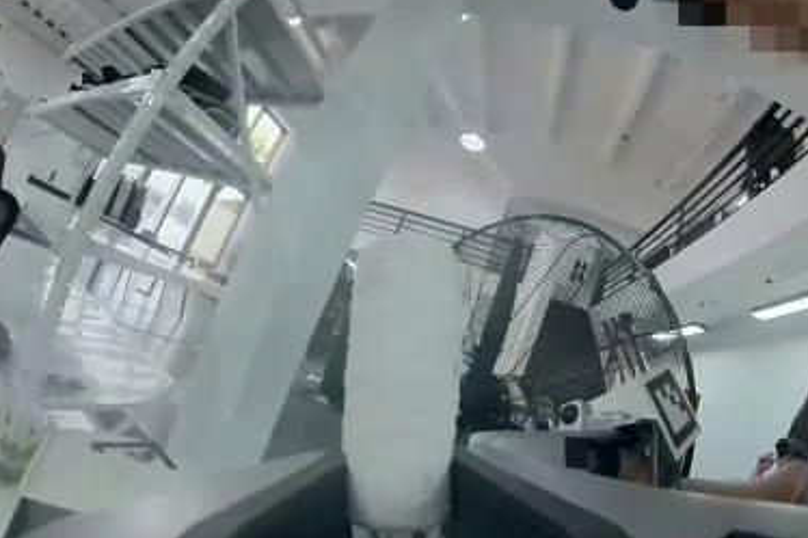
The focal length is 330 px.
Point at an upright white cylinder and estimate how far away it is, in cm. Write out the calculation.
Location: (407, 357)
Edge pixels: (344, 383), (458, 394)
Apparent size = √((458 − 344)² + (394 − 383)²) = 115 px
Real size ≈ 3.6 cm
Distance = focal length × real size / apparent size = 330 × 3.6 / 115 = 10.3 cm
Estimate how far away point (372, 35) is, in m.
1.06
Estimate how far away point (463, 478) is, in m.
0.09
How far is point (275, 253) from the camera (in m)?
0.91
